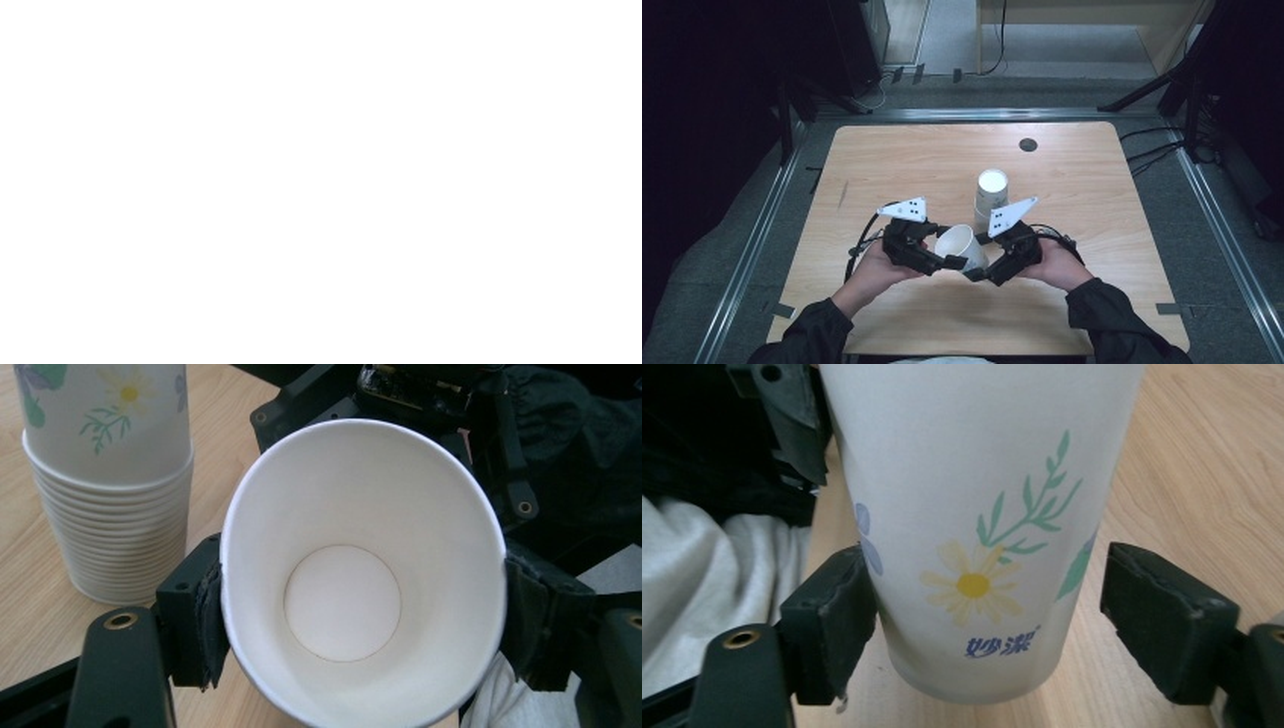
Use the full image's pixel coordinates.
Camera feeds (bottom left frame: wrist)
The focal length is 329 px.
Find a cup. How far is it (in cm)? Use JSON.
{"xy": [341, 552], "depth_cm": 13.5}
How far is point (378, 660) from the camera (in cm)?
10.9
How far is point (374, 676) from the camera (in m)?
0.096
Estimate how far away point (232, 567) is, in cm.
8.1
